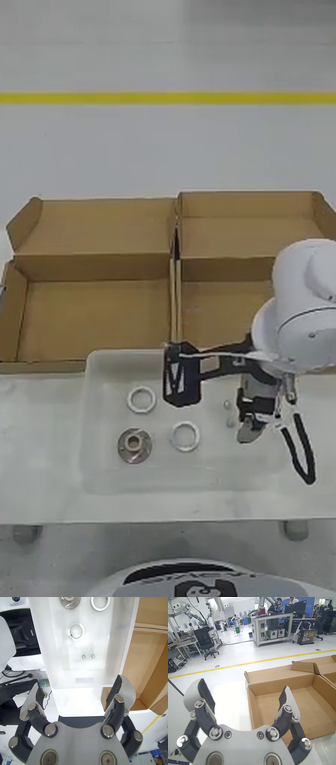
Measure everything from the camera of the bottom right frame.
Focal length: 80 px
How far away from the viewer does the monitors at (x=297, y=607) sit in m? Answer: ~2.32 m
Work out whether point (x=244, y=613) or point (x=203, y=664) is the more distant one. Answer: Point (x=244, y=613)
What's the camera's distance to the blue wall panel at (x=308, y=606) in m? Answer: ~2.21 m
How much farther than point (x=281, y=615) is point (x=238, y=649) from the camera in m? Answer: ~0.63 m
